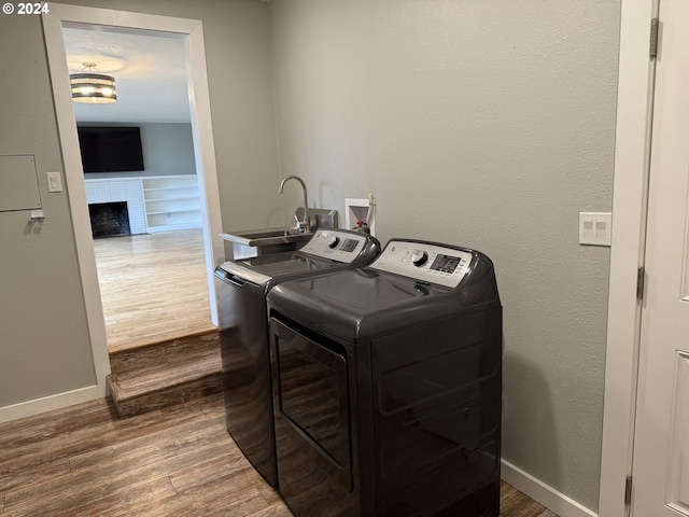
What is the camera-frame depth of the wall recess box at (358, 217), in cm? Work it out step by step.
Edge pixels: (371, 193), (371, 235)
Real size across the view: about 24.1 cm
Apparent size = 235 - 193 = 42 px
Focal length: about 480 px
Depth = focal length * real size / apparent size = 480 * 24.1 / 42 = 275.4 cm
